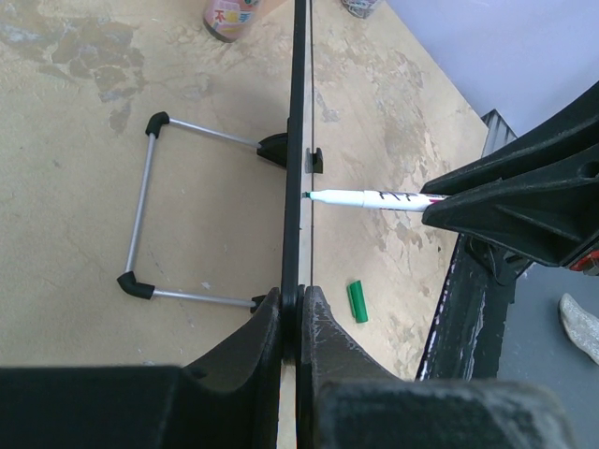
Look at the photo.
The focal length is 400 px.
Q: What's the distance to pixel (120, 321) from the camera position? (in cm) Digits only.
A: 27.6
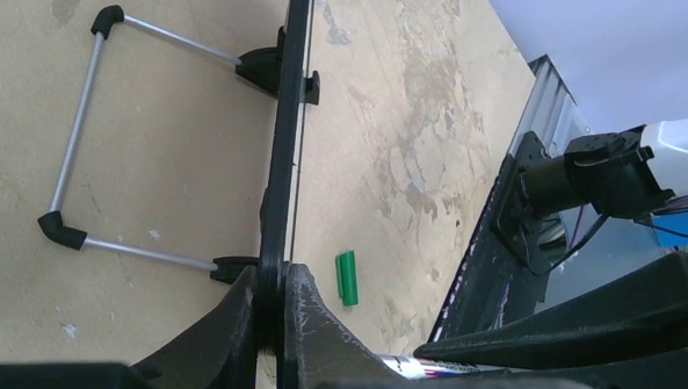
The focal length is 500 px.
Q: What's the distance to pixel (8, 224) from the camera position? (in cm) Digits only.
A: 24.0
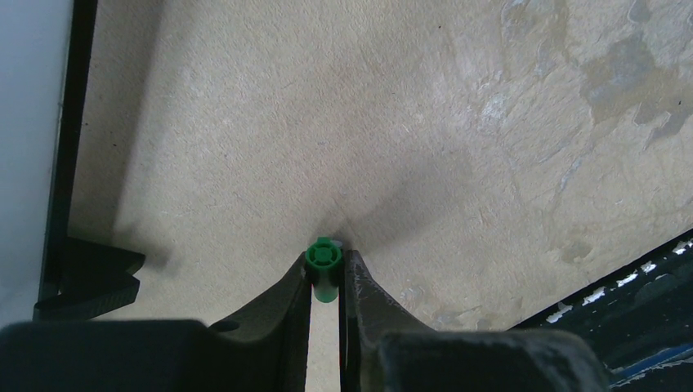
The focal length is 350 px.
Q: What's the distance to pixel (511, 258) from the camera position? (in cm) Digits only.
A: 15.7
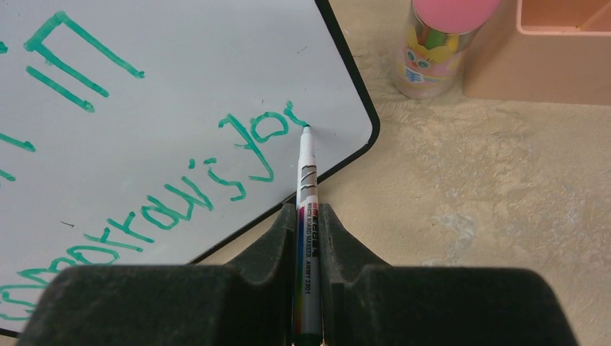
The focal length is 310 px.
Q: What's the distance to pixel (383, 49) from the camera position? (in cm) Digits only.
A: 26.0
